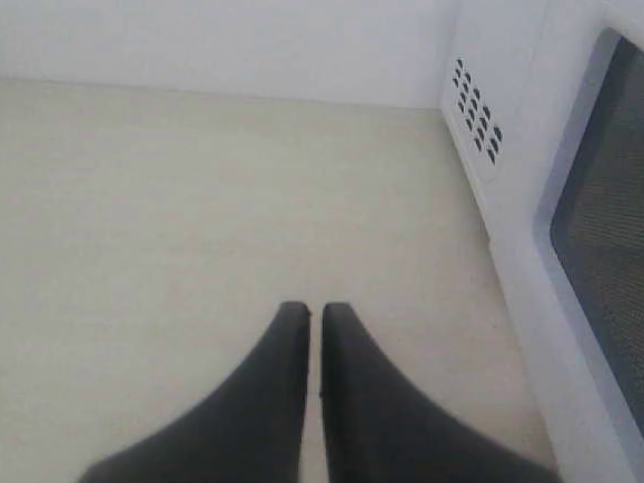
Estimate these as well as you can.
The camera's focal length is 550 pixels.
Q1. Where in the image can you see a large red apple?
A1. No large red apple in view, so I can't say.

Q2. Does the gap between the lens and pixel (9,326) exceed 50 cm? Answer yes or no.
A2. no

